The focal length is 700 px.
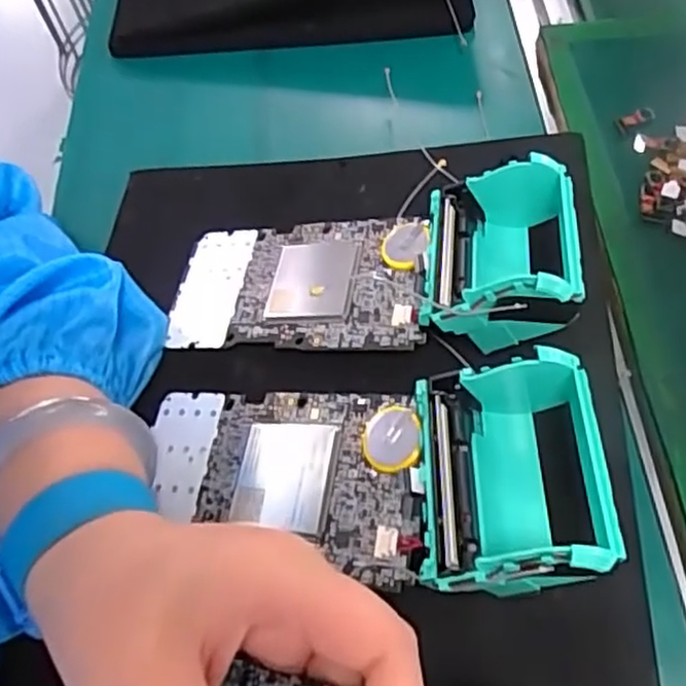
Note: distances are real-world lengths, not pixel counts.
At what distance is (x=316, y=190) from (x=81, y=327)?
0.452ft

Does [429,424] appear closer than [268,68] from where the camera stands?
Yes

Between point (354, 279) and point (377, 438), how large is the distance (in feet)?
0.25

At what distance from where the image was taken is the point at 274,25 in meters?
0.44

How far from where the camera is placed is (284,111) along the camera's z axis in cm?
45.8

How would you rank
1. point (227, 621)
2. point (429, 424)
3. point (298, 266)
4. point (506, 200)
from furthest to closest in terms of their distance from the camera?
point (298, 266)
point (506, 200)
point (429, 424)
point (227, 621)

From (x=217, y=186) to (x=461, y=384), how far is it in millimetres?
204

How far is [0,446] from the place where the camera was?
10.44 inches

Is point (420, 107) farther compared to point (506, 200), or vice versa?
point (420, 107)

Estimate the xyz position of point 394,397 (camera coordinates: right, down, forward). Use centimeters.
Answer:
(2.0, 1.9, 27.6)

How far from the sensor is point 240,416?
0.30 meters

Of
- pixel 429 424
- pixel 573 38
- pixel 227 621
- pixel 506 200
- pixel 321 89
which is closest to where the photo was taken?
pixel 227 621

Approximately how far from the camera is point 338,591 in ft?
0.66

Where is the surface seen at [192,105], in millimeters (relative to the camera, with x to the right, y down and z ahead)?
(-104, -165, 468)

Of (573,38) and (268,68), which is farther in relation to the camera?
(268,68)

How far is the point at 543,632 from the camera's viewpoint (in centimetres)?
24.3

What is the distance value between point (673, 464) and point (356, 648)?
0.18m

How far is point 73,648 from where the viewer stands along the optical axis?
21.9 centimetres

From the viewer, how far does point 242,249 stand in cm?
35.8

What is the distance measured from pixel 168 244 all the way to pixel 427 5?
0.23m

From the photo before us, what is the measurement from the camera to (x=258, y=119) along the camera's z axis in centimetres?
46.5

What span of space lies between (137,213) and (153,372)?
11.0cm

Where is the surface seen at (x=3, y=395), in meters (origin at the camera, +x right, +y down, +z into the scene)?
(-0.129, 0.018, 0.281)
